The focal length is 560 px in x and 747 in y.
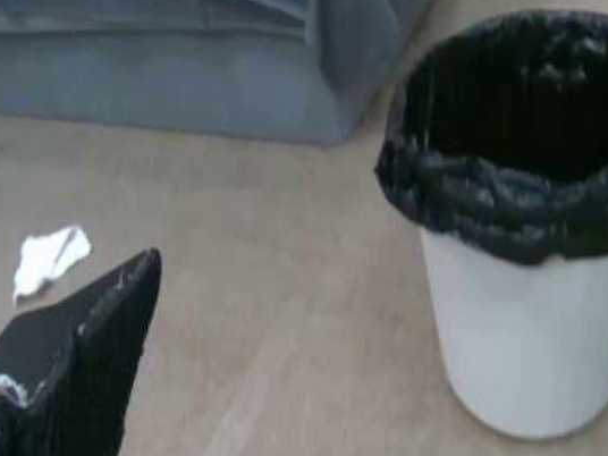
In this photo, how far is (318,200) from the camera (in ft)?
3.055

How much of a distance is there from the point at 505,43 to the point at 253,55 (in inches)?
20.04

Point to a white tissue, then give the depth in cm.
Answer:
(50, 259), 99.5 cm

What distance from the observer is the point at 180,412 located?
71.7cm

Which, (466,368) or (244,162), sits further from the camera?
(244,162)

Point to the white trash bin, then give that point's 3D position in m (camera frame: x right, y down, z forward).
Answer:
(529, 348), at (0.206, 0.083, 0.496)

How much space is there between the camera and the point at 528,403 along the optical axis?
0.535 m

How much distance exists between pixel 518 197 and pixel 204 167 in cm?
75.7

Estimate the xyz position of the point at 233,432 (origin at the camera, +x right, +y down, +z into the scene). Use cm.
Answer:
(-8.6, 18.8, 67.4)

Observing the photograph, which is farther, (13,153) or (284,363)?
(13,153)

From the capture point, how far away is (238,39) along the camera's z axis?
98.7cm

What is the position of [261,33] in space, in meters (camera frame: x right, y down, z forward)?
(-0.070, -0.242, 0.957)

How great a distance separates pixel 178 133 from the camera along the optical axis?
3.913ft

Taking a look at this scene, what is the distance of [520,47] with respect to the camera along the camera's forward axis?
22.94 inches

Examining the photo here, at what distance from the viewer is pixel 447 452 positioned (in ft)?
1.923

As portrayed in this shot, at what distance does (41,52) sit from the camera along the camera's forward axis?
127.3 cm

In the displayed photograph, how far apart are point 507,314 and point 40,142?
1183 millimetres

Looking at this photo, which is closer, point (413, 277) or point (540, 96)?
point (540, 96)

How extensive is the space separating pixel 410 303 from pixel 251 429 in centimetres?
24.0
